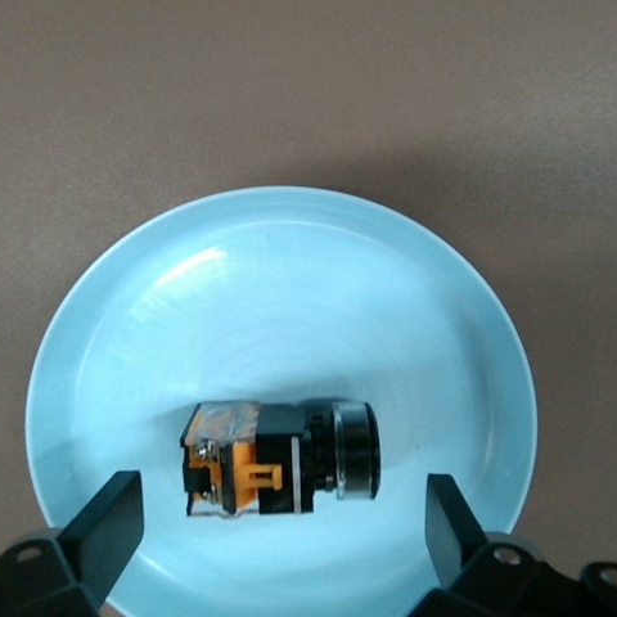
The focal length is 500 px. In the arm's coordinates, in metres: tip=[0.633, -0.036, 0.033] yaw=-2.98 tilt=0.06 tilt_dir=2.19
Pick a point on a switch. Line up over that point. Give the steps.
Switch: at (279, 460)
Spot straight below the gripper: (284, 499)
Error right in the picture ≈ -0.001 m
Error up in the picture ≈ 0.013 m
Picture right, in the arm's axes = (cos(yaw), sin(yaw)) = (cos(-2.98), sin(-2.98)) = (-0.987, -0.161)
Picture up, in the arm's axes = (-sin(yaw), cos(yaw)) = (0.161, -0.987)
Move = error right × picture right + error up × picture up = -0.001 × (-0.987, -0.161) + 0.013 × (0.161, -0.987) = (0.003, -0.013) m
New position = tip + move = (0.633, -0.036) + (0.003, -0.013) = (0.636, -0.049) m
Length of the move = √(0.003² + (-0.013)²) = 0.013 m
Lined up to begin with (within 0.02 m)? 0.013 < 0.02, so yes
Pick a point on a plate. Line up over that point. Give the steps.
Plate: at (284, 277)
Spot straight below the gripper: (284, 499)
Error right in the picture ≈ 0.001 m
Error up in the picture ≈ 0.073 m
Picture right, in the arm's axes = (cos(yaw), sin(yaw)) = (cos(-2.98), sin(-2.98)) = (-0.987, -0.161)
Picture up, in the arm's axes = (-sin(yaw), cos(yaw)) = (0.161, -0.987)
Move = error right × picture right + error up × picture up = 0.001 × (-0.987, -0.161) + 0.073 × (0.161, -0.987) = (0.011, -0.072) m
New position = tip + move = (0.633, -0.036) + (0.011, -0.072) = (0.644, -0.108) m
Length of the move = √(0.011² + (-0.072)²) = 0.073 m
Lined up to begin with (within 0.02 m)? 0.073 ≥ 0.02, so no
